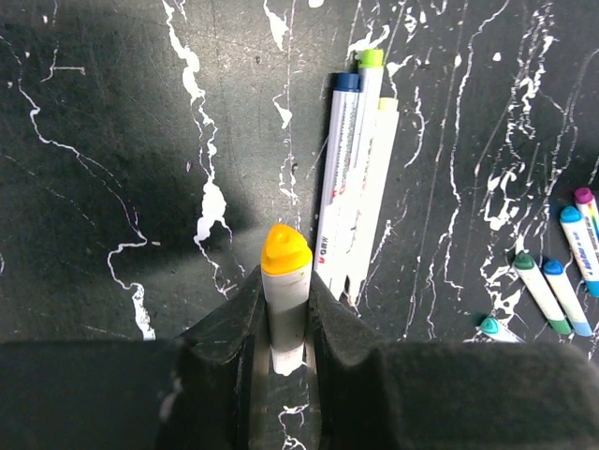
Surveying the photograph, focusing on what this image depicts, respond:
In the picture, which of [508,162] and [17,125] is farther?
[508,162]

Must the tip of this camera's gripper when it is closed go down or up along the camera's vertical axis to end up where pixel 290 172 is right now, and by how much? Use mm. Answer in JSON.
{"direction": "up", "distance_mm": 44}

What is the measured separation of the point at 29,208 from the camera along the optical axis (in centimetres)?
13.6

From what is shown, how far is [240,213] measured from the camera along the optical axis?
0.17 m

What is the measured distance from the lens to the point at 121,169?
14.4 centimetres

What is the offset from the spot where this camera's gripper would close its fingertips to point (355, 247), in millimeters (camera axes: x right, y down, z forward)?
(34, -8, 43)

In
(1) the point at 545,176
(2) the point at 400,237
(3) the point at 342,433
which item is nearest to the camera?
(3) the point at 342,433

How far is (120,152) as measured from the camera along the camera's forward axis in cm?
14.1

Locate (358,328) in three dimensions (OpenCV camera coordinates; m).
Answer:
(0.015, 0.023, 0.083)

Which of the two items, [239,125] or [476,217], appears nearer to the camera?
[239,125]

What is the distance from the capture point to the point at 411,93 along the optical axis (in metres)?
0.18

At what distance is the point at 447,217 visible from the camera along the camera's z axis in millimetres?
223

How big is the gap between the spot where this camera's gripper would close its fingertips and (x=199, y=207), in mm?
49

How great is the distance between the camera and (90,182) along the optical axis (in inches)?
5.55

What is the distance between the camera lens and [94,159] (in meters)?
0.14

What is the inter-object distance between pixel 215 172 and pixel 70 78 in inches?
2.42

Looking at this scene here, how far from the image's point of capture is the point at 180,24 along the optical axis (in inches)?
5.23

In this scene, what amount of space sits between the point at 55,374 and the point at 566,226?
0.32 meters

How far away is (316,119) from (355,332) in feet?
0.37

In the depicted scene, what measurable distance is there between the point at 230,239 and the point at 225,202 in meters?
0.02

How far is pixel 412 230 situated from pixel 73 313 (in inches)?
7.02

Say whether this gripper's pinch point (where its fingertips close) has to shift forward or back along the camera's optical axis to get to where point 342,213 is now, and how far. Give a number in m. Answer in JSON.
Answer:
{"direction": "forward", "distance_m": 0.031}

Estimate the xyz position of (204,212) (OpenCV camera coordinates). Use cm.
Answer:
(-3.9, -0.7, 16.3)

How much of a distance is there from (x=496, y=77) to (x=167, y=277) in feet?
0.66

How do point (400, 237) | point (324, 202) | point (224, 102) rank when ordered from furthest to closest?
point (400, 237), point (324, 202), point (224, 102)

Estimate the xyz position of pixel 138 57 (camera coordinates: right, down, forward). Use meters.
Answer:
(-0.056, -0.061, 0.132)

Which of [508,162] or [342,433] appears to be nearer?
[342,433]
